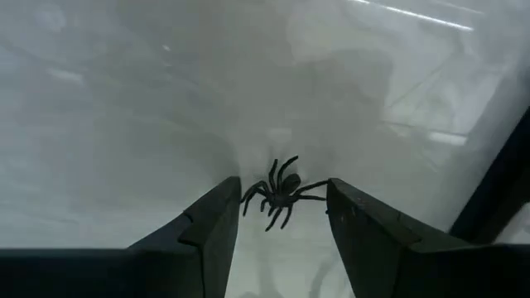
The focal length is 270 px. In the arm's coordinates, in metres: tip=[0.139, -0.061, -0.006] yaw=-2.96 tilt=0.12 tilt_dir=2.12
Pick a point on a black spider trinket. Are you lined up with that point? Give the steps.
Black spider trinket: pixel (281, 197)
Where the gripper would land: (289, 191)
Gap right in the image ≈ -0.003 m
Gap up in the image ≈ -0.002 m
Image right, in the arm's axes = (cos(yaw), sin(yaw)) = (cos(-2.96), sin(-2.96)) = (-0.984, -0.181)
Image up, in the arm's axes = (-sin(yaw), cos(yaw)) = (0.181, -0.984)
Move = gap right · image right + gap up · image up = -0.003 · (-0.984, -0.181) + (-0.002) · (0.181, -0.984) = (0.003, 0.003) m
Goal = tip + move = (0.139, -0.061) + (0.003, 0.003) = (0.142, -0.058) m
Distance to move = √(0.003² + 0.003²) = 0.004 m
Lined up (within 0.02 m)? 0.004 < 0.02, so yes
